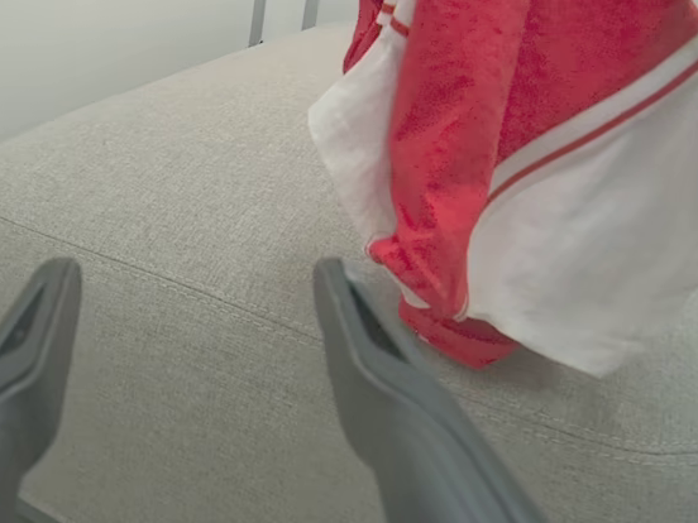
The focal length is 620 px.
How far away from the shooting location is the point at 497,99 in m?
0.231

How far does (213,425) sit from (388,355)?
276 mm

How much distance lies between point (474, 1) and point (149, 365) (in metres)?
0.247

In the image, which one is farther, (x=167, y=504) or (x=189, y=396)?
(x=167, y=504)

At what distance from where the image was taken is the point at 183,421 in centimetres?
34.3

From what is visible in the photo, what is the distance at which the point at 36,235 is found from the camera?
0.365 meters

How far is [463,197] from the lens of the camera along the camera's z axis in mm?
236

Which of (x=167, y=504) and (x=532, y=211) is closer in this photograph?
(x=532, y=211)

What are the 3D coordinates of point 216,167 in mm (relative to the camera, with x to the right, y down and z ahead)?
(-91, -66, 422)

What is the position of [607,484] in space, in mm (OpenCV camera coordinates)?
(111, 98, 304)

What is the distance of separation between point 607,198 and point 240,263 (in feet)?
0.601

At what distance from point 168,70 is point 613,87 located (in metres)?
1.060

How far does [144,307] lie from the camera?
342mm

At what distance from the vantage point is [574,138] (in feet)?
0.857

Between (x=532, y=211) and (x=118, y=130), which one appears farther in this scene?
(x=118, y=130)

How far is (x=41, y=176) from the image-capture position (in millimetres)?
399

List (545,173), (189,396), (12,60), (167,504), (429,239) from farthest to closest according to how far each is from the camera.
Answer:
(12,60) → (167,504) → (189,396) → (545,173) → (429,239)

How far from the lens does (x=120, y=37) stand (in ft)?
3.186

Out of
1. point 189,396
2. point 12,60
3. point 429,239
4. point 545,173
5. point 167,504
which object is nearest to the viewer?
point 429,239

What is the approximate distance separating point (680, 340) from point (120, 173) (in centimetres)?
34.5

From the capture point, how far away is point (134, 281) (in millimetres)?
347

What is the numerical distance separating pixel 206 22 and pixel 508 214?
45.27 inches

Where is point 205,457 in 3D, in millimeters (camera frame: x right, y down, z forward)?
(-81, 112, 346)
